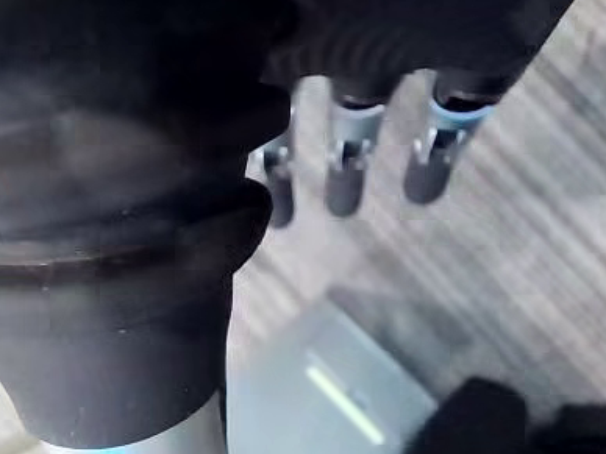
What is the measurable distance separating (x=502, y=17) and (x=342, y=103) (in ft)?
0.17

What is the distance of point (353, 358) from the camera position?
56.0cm

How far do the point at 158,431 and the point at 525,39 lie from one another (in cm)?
9.8

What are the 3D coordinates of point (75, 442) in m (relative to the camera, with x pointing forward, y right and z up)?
(0.067, -0.033, -0.031)

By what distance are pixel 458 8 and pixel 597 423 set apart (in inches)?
23.35

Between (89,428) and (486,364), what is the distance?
0.56 metres

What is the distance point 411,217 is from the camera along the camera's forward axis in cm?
53.8

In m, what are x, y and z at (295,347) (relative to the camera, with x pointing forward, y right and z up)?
(0.513, -0.008, -0.132)

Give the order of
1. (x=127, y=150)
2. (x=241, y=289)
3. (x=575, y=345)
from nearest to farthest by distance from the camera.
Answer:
(x=127, y=150) → (x=575, y=345) → (x=241, y=289)

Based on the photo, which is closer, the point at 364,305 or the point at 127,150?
the point at 127,150

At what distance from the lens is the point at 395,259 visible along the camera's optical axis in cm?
56.0

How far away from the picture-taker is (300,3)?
0.210 ft

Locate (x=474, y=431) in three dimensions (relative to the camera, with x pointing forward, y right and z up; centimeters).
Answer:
(52.9, 19.1, -23.0)

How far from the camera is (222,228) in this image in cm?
6.4

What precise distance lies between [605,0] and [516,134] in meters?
0.13

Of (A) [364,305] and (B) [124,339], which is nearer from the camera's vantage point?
(B) [124,339]

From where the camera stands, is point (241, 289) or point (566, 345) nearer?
point (566, 345)

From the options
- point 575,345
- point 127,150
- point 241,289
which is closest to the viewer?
point 127,150

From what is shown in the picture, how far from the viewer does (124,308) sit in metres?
0.06

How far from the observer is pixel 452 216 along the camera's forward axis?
0.52 metres

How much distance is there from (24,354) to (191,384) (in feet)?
0.08

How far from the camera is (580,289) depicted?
1.615 ft

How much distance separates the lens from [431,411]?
573 mm
